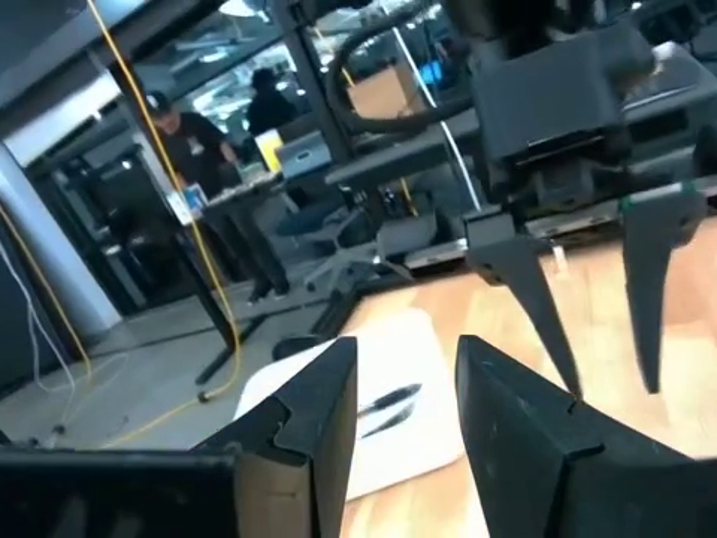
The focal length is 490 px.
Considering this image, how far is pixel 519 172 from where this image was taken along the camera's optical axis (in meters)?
0.21

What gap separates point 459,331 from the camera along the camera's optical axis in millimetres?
573

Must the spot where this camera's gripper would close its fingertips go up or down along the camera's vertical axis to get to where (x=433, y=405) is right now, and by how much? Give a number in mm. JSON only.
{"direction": "down", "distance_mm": 85}

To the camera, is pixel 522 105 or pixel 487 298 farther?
pixel 487 298

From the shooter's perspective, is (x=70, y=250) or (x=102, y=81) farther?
(x=70, y=250)

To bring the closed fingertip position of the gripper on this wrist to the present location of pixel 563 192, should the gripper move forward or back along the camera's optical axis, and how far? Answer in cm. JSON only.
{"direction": "forward", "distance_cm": 10.4}

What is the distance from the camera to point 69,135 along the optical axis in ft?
12.24

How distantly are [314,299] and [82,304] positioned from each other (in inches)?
94.89

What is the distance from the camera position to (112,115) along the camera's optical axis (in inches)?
140.97

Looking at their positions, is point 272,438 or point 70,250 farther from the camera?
point 70,250

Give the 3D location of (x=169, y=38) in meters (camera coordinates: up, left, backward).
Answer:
(1.654, 1.355, -3.483)

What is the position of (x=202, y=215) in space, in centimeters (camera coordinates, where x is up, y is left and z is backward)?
(25.0, 73.7, -229.7)

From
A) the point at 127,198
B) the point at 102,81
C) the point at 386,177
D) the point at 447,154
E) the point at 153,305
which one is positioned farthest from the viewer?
the point at 153,305

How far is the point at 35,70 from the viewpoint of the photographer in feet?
11.83

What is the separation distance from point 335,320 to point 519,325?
0.934 feet

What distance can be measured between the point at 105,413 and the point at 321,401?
3.60m

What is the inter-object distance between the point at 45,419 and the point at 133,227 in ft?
6.29

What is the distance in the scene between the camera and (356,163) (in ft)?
3.79

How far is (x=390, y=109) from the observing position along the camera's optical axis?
1299 millimetres

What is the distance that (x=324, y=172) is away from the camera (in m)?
1.97

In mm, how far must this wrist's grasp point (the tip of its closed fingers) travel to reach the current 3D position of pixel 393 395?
399

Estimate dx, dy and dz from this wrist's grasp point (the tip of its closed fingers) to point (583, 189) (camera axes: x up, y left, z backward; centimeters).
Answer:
(5.5, -8.7, -10.1)

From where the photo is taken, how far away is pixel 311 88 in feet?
3.87

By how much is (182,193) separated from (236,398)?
109.3 cm

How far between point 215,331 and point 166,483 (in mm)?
3779

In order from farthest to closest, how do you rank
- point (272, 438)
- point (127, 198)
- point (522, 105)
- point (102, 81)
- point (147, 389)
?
point (102, 81) > point (147, 389) > point (127, 198) > point (522, 105) > point (272, 438)

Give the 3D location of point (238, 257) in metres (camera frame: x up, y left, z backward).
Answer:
(0.081, 0.878, -3.551)
